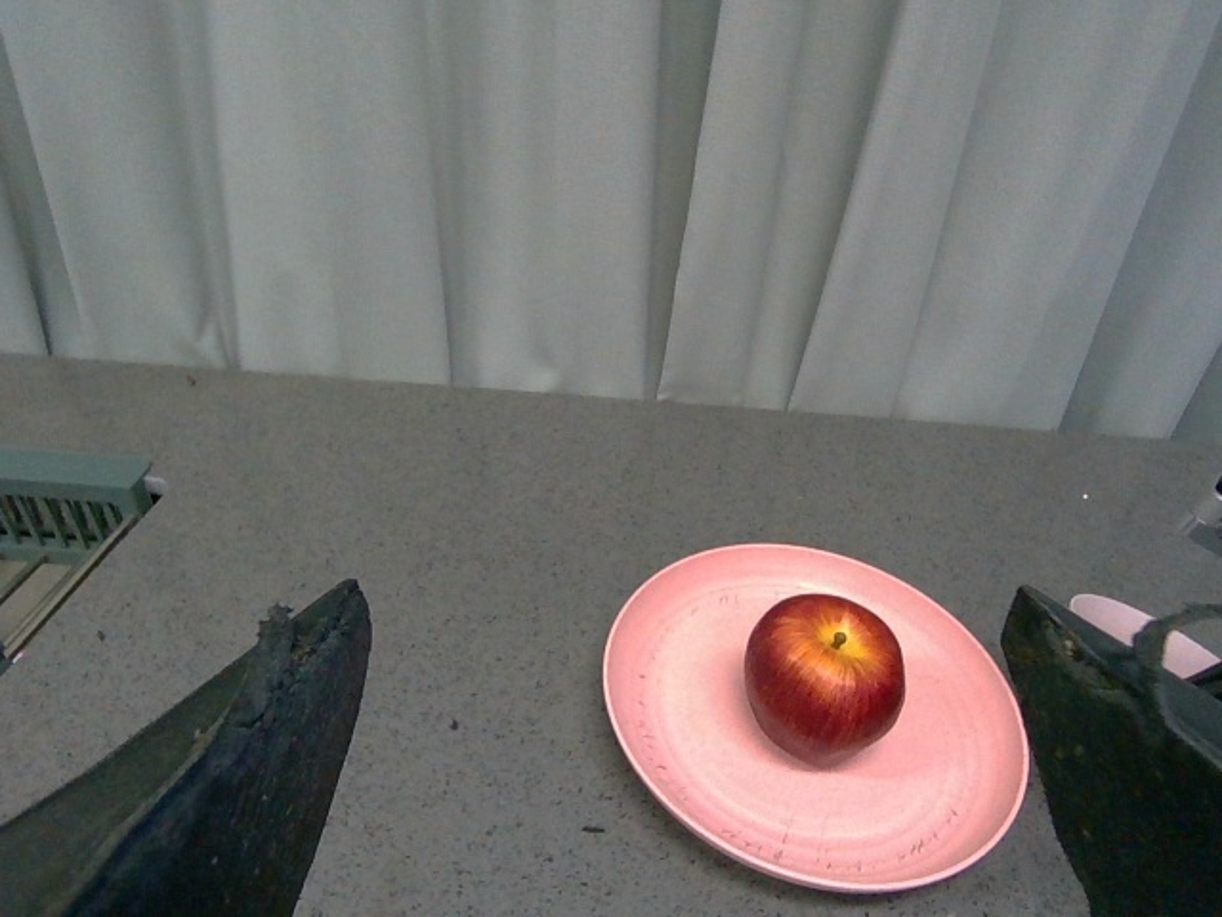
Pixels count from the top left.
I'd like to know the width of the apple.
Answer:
Approx. 8 centimeters
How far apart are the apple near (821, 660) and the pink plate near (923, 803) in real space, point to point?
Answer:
Approx. 9 centimeters
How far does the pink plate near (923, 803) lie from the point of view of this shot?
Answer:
Approx. 38 centimeters
